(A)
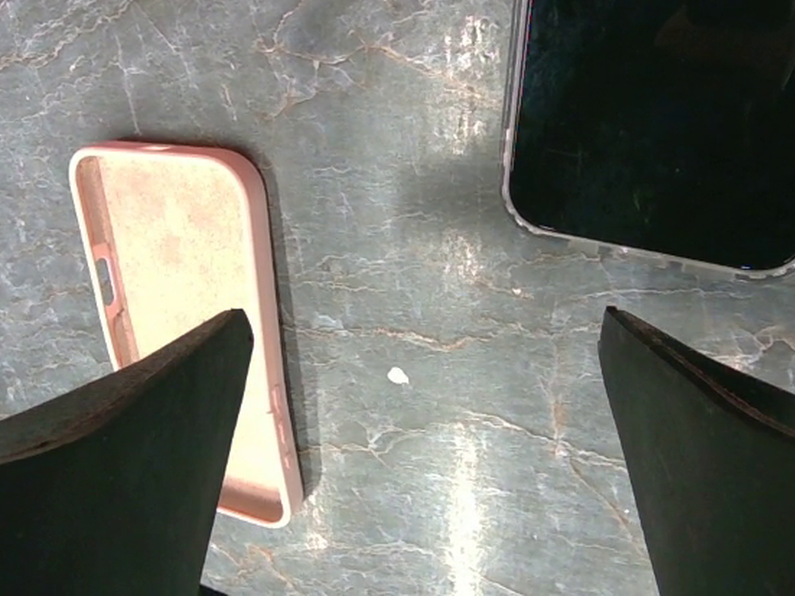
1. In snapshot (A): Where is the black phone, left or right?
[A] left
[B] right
[B] right
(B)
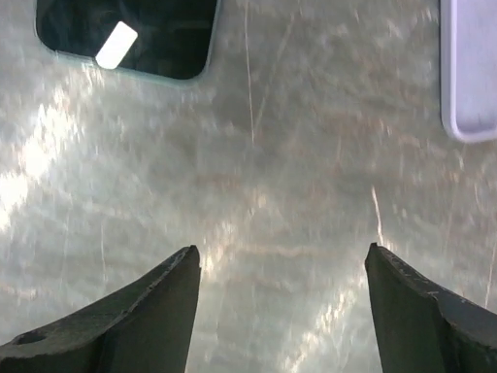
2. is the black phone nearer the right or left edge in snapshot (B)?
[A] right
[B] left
[B] left
